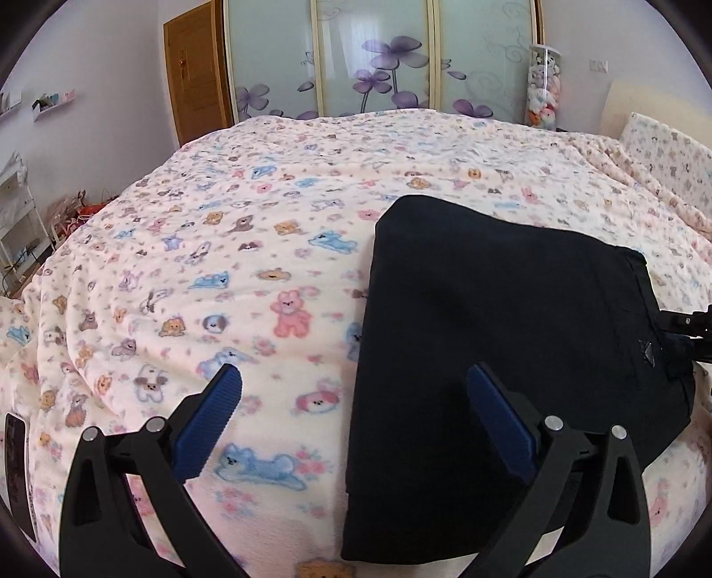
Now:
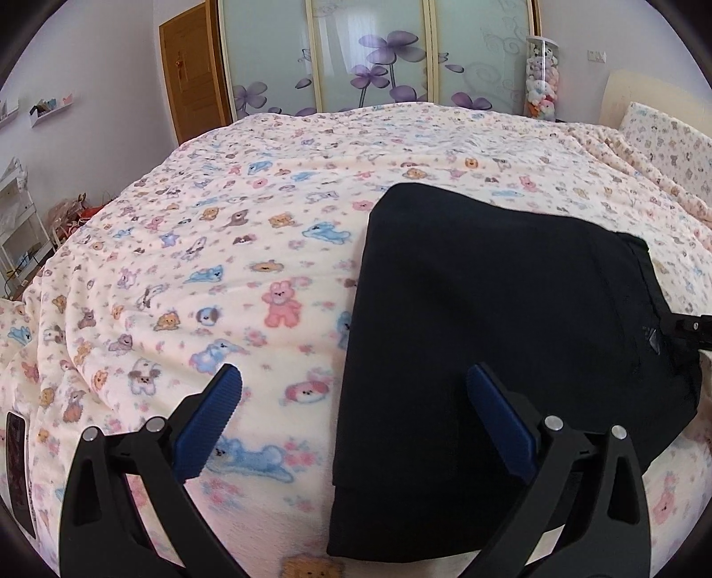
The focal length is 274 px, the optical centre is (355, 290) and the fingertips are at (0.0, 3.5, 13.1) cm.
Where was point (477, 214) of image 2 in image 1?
[480, 227]
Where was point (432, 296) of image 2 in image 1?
[440, 311]
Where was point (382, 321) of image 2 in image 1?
[393, 335]
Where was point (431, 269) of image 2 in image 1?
[440, 284]
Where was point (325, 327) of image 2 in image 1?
[334, 338]
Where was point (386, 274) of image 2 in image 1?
[396, 287]
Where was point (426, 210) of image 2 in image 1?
[432, 222]
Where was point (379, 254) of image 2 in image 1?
[387, 266]
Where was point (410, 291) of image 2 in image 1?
[419, 306]
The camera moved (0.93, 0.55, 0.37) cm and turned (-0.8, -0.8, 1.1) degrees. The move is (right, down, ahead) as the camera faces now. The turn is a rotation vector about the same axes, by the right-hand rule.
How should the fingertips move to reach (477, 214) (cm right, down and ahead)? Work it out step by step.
Same point in image 1: (480, 227)
Lens distortion: too large to triangulate
Depth by eye ≈ 20.0 cm
Right of the camera ≈ 9.8 cm
Down from the camera ≈ -6.2 cm
Offset = (right, down, depth) − fingertips = (9.8, -6.2, 20.0) − (0.0, 3.5, 13.1) = (9.8, -9.7, 6.9) cm
Between the fingers? no
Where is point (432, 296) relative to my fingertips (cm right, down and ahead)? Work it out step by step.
Same point in image 1: (440, 311)
Lens distortion: too large to triangulate
Depth by eye ≈ 14.9 cm
Right of the camera = (x − centre x) × depth ÷ focal length = (432 − 355) × 14.9 ÷ 274 = 4.2 cm
Down from the camera = (y − centre y) × depth ÷ focal length = (296 − 290) × 14.9 ÷ 274 = 0.3 cm
Offset = (right, down, depth) − fingertips = (4.2, 0.3, 14.9) − (0.0, 3.5, 13.1) = (4.2, -3.2, 1.8) cm
Between the fingers? no
